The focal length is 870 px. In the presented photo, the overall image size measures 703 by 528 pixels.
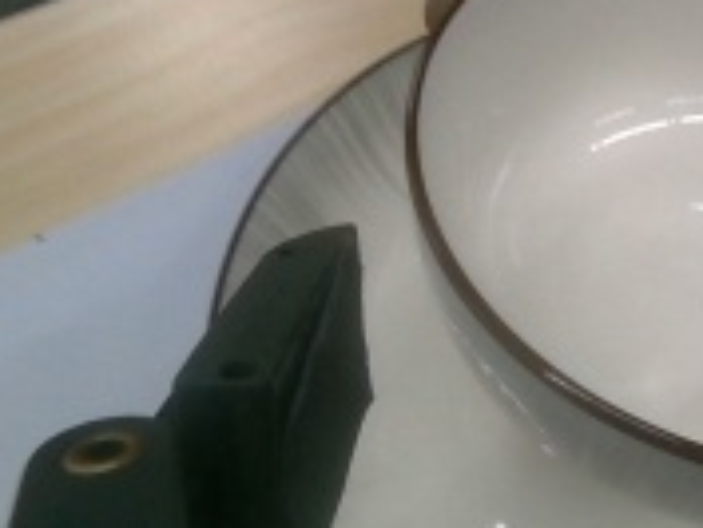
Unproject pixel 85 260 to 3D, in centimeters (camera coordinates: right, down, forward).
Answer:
(-6.0, -0.1, 20.9)

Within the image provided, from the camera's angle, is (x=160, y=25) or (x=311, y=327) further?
(x=160, y=25)

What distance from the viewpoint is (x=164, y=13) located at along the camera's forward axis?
285 millimetres

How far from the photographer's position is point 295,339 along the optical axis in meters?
0.082

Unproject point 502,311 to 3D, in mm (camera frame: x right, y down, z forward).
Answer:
(33, 10, 186)

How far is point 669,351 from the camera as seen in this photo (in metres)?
0.182

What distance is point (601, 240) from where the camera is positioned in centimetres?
19.6

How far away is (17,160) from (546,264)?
0.152 metres

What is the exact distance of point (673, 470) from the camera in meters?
0.105

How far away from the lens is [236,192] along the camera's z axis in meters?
0.216

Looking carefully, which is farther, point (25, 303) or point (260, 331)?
point (25, 303)

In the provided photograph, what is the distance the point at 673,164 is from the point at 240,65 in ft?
0.464

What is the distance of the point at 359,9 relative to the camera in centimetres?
28.2

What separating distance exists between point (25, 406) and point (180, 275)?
0.135 ft

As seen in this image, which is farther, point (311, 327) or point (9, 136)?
point (9, 136)

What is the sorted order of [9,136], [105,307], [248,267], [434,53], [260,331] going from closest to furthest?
[260,331] < [434,53] < [248,267] < [105,307] < [9,136]

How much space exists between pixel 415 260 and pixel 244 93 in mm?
100

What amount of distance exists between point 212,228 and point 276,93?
0.069m

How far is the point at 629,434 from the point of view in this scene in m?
0.102

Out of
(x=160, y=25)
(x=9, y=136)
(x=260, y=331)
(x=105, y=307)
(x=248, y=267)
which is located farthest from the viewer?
(x=160, y=25)

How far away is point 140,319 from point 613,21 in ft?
0.390

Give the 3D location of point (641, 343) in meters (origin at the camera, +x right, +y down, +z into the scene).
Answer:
(0.064, 0.018, 0.183)

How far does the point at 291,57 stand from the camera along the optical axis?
0.891 feet
